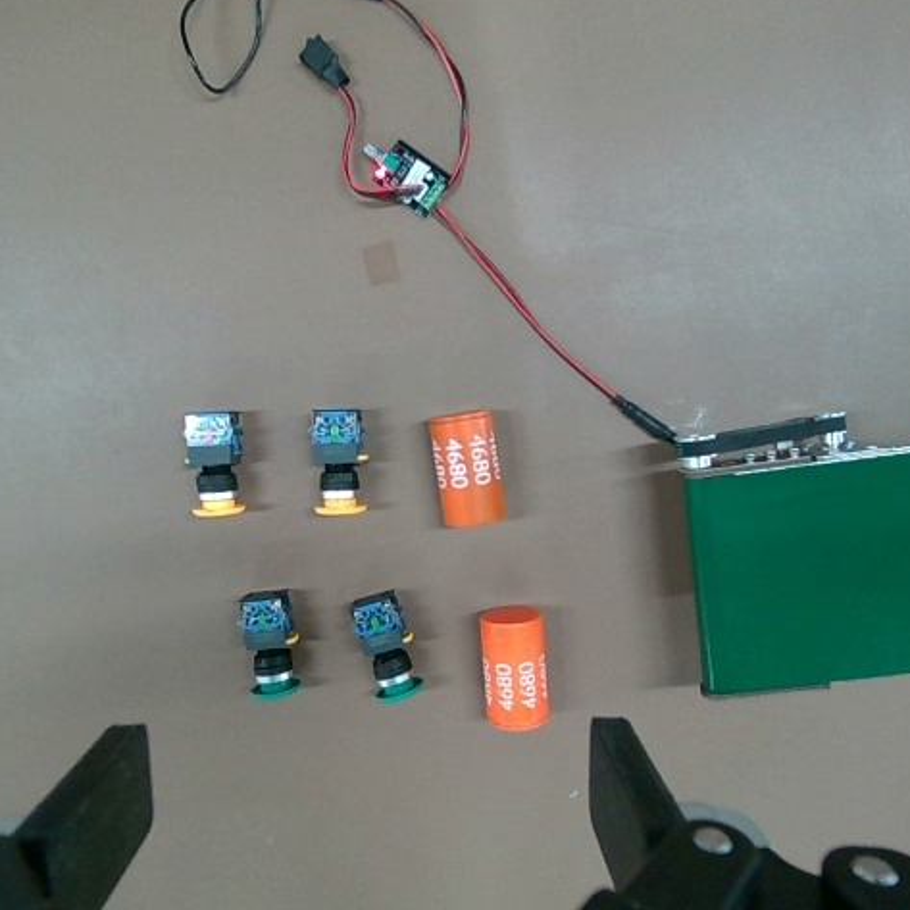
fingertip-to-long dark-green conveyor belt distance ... 438 millimeters
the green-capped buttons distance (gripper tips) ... 417 millimeters
